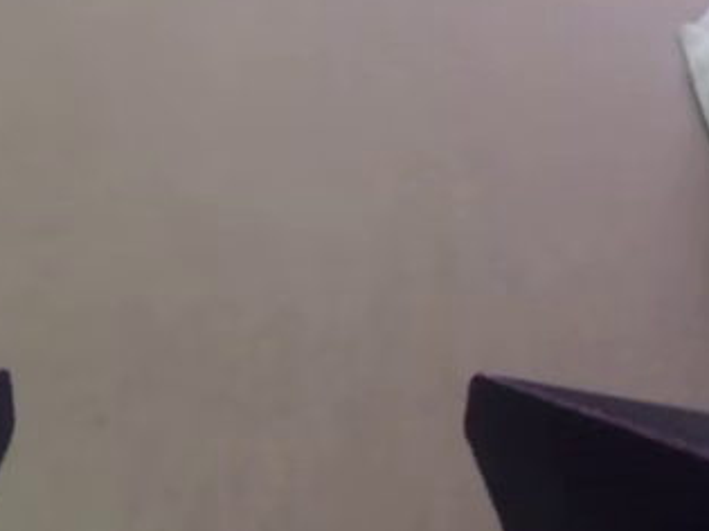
How far away does the point at (x=489, y=185) sit from the point where this was shot (inches)? Format: JSON
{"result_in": 13.1}
Please tell me the depth of the point at (x=462, y=199) as seen from the camera. Report lengths in inches. Format: JSON
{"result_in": 12.9}
How far does the point at (x=127, y=529) lie from the point of view of this shot (inches)? Format: JSON
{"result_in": 9.3}
How far is the point at (x=487, y=187) from where the picture was taken (inches)? Format: JSON
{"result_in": 13.1}
